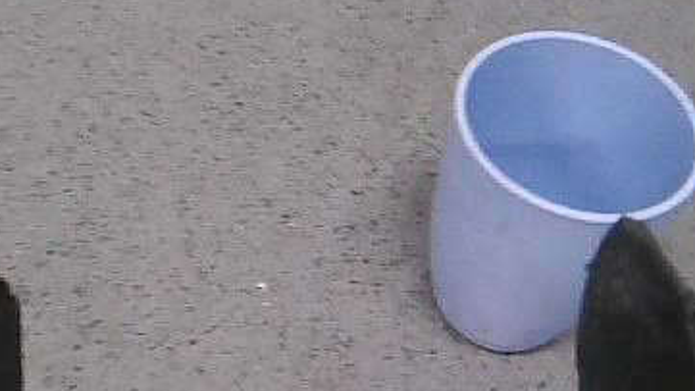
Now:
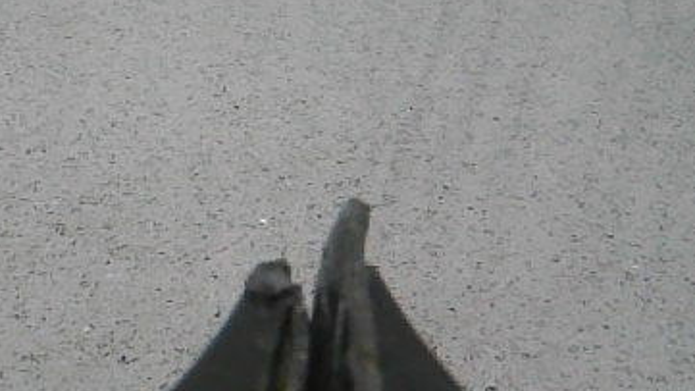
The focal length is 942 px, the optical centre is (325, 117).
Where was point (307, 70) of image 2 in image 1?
[330, 47]
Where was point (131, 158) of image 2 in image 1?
[123, 183]
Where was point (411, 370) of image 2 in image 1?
on the gripper
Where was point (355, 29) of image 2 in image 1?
out of view
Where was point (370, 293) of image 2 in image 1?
on the gripper
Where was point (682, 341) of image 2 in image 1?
out of view
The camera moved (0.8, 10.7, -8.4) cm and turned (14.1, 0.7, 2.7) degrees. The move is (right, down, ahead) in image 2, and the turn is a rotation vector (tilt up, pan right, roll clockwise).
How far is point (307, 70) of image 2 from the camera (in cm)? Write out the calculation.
In image 1: (330, 47)
Lens distortion: small
Corrected for the turn = (330, 47) rotated by (-14.1, -0.7, -2.7) degrees = (321, 281)
Disparity in y = 281 - 70 = 211 px
Pixels from centre = 281 - 117 = 164 px
Depth = (focal length × move down - pixels from centre × move ahead) / disparity = (942 × 10.7 - 164 × (-8.4)) / 211 = (10079.4 - (-1377.6)) / 211 = 11457 / 211 = 54.3 cm
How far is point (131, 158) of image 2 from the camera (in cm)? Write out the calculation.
In image 1: (123, 183)
Lens distortion: small
Corrected for the turn = (123, 183) rotated by (-14.1, -0.7, -2.7) degrees = (109, 436)
Disparity in y = 436 - 158 = 278 px
Pixels from centre = 436 - 117 = 319 px
Depth = (focal length × move down - pixels from centre × move ahead) / disparity = (942 × 10.7 - 319 × (-8.4)) / 278 = (10079.4 - (-2679.6)) / 278 = 12759 / 278 = 45.9 cm
